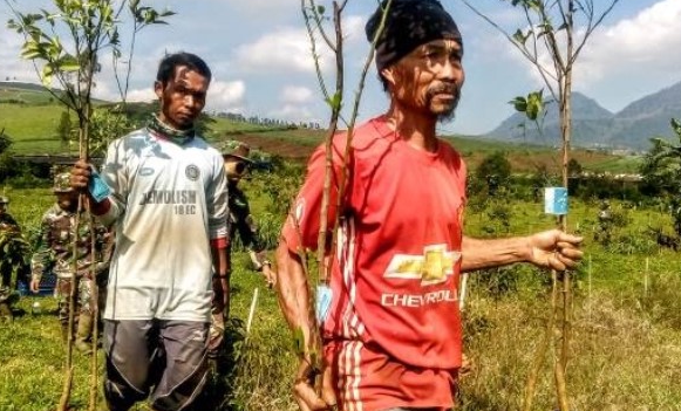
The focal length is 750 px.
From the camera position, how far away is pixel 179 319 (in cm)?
379

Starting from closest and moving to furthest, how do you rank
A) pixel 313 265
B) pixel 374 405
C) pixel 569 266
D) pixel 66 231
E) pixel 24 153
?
pixel 374 405
pixel 569 266
pixel 66 231
pixel 313 265
pixel 24 153

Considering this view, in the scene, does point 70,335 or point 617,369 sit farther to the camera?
point 617,369

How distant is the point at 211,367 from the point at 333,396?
2.96 metres

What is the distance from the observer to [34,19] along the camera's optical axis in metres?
3.68

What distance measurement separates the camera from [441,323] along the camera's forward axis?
2.47m

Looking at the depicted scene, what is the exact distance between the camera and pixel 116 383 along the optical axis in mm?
3891

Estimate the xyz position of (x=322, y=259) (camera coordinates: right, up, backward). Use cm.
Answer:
(-5, -15, -207)

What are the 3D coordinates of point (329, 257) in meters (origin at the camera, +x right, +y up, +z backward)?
(-0.03, -0.15, -2.13)

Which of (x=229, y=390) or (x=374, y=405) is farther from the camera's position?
(x=229, y=390)

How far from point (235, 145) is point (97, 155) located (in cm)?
189

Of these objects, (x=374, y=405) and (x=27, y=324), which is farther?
(x=27, y=324)

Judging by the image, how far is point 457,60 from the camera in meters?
2.53

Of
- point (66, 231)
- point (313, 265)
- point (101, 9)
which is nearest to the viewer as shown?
point (101, 9)

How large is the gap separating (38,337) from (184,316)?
656 cm

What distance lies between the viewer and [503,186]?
1461 inches

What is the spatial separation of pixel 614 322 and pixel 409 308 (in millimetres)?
7606

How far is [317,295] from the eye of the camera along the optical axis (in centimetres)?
205

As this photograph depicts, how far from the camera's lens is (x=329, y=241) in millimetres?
2264

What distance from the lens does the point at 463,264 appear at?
2.88 meters

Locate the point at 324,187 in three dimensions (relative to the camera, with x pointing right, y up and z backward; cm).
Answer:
(-5, 5, -216)

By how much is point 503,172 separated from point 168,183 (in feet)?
158

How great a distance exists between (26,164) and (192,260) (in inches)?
1988
